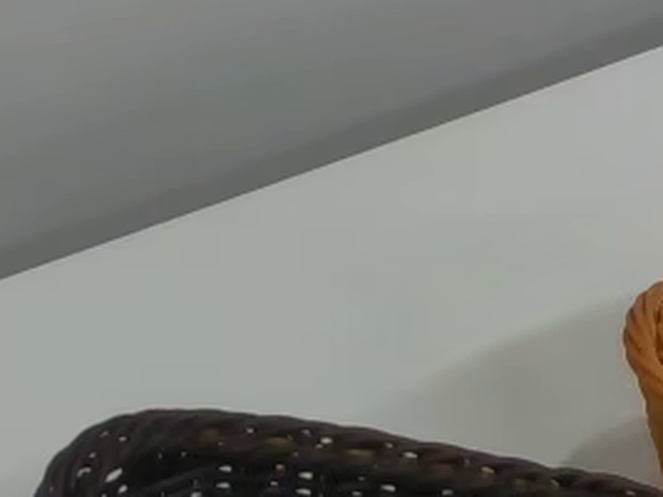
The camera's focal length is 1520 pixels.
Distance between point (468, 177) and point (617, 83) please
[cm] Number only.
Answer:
11.9
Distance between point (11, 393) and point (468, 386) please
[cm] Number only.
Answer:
19.3
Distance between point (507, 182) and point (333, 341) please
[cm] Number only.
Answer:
14.4
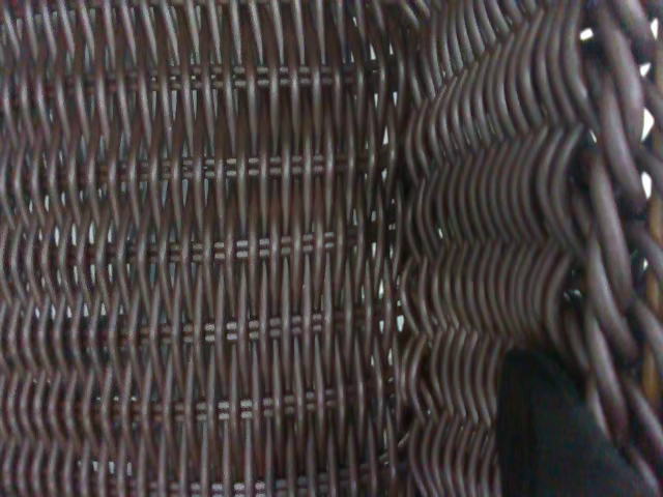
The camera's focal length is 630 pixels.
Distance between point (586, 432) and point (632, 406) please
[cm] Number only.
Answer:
1.1
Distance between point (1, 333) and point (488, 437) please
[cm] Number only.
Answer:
15.9
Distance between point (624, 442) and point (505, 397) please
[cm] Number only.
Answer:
2.0
